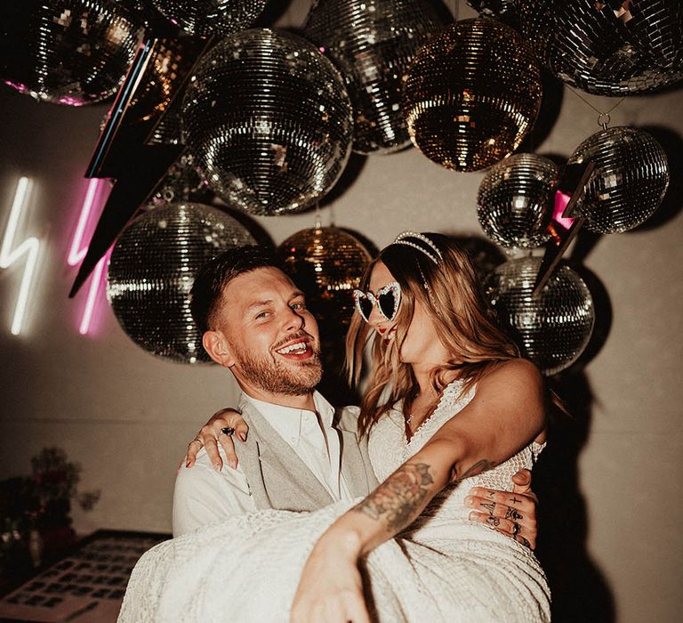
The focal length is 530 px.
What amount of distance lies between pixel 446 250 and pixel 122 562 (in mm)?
2696

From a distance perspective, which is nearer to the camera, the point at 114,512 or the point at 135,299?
the point at 135,299

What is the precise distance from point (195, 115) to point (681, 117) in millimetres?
2596

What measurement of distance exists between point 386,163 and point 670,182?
1590mm

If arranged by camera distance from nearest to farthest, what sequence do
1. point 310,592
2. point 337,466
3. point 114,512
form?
1. point 310,592
2. point 337,466
3. point 114,512

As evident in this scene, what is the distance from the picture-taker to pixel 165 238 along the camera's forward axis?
233cm

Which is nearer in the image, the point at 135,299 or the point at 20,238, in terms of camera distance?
the point at 135,299

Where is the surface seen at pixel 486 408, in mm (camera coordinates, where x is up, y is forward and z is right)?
(-273, 1502, 409)

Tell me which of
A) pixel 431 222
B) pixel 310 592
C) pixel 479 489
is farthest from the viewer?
pixel 431 222

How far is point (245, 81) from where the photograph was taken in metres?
1.83

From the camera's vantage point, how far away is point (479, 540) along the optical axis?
1.57 metres

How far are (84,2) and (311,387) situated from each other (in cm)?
160

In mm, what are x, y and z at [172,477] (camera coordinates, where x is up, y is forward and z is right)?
(-1140, 3645, -1159)

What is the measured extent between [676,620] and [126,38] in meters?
3.88

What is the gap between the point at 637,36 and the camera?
4.70 feet

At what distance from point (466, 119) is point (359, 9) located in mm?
683

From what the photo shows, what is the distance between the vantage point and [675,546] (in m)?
2.90

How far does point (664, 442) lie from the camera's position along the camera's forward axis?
2924 millimetres

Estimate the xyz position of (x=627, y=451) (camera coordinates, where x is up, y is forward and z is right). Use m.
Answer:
(-0.78, 2.97, 1.60)

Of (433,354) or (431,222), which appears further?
(431,222)

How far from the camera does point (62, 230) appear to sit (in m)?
4.03

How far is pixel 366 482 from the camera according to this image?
2.00 meters

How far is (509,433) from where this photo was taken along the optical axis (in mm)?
1479
